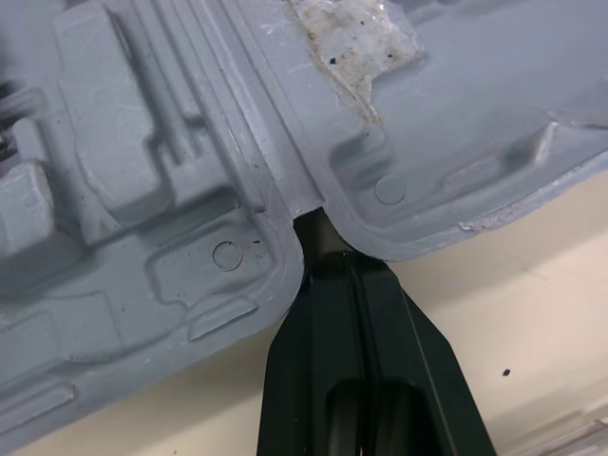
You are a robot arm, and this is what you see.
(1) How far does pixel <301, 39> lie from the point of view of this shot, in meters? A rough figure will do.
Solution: Somewhere near 0.10 m.
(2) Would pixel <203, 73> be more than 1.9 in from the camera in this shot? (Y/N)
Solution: Y
